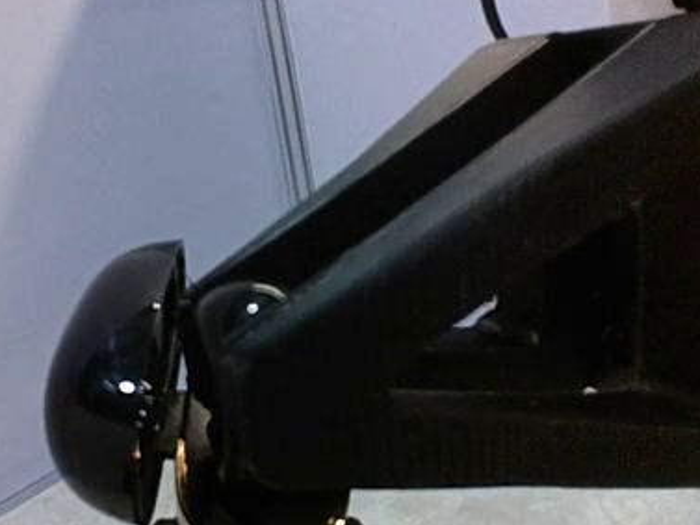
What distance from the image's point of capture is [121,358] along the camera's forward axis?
7.0cm

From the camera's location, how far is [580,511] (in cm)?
48.8

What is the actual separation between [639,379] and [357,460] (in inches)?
1.71

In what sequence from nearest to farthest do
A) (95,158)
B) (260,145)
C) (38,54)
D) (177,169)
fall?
(38,54), (95,158), (177,169), (260,145)

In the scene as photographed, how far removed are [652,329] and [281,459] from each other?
0.051 m

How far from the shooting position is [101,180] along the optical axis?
670mm

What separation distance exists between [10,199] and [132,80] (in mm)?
216

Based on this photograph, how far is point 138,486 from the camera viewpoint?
0.063 m

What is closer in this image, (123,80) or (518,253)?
(518,253)

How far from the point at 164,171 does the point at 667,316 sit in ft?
2.418

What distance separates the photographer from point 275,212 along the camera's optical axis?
37.07 inches

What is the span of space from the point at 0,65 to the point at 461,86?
605mm

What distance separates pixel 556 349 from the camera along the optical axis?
0.091 m

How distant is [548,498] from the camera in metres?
0.511

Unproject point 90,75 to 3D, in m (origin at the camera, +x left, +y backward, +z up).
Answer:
(0.288, -0.644, 0.210)

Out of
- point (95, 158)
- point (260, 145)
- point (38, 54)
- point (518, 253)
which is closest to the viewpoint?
point (518, 253)

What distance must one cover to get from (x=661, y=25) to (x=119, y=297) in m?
0.083

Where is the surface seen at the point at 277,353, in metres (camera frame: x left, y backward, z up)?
(0.007, -0.059, -0.009)

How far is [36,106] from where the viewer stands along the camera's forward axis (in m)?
0.589

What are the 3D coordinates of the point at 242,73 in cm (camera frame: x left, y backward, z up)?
(15.0, -86.0, 26.9)

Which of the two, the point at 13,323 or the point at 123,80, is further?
the point at 123,80

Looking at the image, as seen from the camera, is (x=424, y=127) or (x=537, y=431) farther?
(x=424, y=127)

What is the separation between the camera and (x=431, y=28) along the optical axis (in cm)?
78.1
